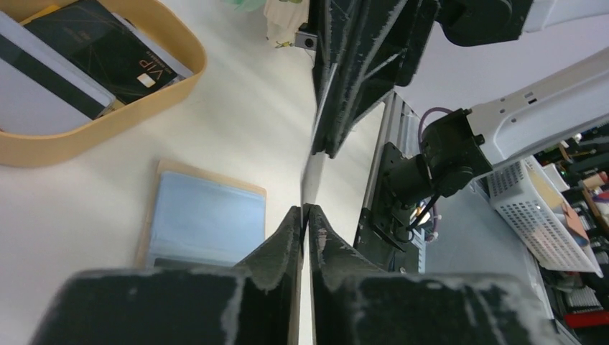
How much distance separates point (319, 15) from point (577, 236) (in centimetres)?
93.1

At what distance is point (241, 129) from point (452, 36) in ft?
0.720

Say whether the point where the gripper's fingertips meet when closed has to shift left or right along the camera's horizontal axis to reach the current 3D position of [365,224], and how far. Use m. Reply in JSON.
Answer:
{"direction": "right", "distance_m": 0.075}

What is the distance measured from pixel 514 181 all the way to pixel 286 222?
30.23 inches

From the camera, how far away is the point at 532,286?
0.696 meters

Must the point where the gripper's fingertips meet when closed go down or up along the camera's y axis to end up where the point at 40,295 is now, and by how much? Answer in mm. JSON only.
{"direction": "down", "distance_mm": 51}

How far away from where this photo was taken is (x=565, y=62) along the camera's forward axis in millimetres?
582

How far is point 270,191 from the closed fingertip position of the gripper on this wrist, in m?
0.181

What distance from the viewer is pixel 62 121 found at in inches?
7.90

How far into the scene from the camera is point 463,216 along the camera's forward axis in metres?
0.627

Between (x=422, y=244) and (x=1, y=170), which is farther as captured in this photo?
(x=422, y=244)

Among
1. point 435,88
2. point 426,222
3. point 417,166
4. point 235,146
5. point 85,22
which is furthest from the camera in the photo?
point 435,88

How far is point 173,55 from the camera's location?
0.305 m

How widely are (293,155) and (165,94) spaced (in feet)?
0.538

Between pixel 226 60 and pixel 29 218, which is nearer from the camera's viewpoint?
pixel 29 218

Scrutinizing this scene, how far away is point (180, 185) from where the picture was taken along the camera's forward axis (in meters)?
0.256

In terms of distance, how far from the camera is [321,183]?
1.268 ft

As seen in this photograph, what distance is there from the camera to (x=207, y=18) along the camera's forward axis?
392mm

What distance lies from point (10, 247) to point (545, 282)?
991 millimetres

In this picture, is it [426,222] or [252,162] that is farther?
[426,222]

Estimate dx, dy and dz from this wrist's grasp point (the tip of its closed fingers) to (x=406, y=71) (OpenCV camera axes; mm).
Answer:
(58, -78, 31)

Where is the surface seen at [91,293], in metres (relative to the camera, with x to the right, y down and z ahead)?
(-0.023, 0.012, 0.032)

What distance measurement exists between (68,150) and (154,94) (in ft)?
0.229

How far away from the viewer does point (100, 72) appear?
22.8 cm

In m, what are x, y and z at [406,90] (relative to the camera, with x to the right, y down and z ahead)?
(0.221, -0.189, 0.703)

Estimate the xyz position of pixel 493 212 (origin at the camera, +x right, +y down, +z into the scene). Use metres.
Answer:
(0.452, 0.095, 0.756)

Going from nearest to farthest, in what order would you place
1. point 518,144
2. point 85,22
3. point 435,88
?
point 85,22 < point 518,144 < point 435,88
